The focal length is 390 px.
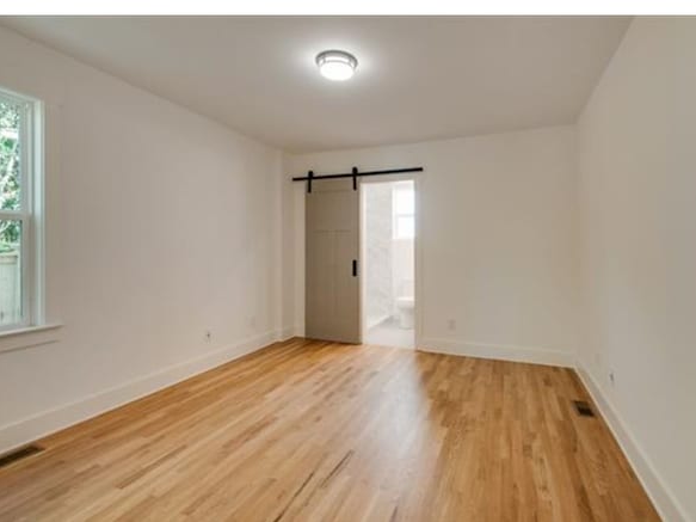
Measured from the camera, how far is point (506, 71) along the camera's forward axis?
2.77m

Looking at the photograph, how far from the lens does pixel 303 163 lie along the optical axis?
532cm

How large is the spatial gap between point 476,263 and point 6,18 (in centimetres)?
421

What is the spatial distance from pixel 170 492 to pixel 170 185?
248cm

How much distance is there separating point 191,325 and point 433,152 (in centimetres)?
322

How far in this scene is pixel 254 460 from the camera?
232 cm

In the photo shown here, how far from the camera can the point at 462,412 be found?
2.92 metres

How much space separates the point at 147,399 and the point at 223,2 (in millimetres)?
2892

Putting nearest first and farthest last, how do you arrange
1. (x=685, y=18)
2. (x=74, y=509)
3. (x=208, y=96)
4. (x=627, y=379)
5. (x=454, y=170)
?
1. (x=685, y=18)
2. (x=74, y=509)
3. (x=627, y=379)
4. (x=208, y=96)
5. (x=454, y=170)

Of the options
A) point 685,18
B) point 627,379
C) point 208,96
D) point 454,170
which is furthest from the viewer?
point 454,170

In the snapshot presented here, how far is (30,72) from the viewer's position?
8.32 ft

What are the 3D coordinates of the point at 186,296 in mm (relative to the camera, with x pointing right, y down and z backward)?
(-1509, 337, -3760)

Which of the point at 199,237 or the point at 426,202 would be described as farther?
the point at 426,202

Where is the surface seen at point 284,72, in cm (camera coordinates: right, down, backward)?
(-45, -136, -285)

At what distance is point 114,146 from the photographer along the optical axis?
306 cm

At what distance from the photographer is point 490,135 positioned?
430 cm

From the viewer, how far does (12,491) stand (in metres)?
2.07

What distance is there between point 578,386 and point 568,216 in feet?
5.51

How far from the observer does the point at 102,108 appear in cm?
296

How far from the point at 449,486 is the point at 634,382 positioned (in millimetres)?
1244

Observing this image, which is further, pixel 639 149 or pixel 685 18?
pixel 639 149

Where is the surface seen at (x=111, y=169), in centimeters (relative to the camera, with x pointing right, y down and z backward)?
(-178, -69, -304)

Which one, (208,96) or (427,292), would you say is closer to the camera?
(208,96)
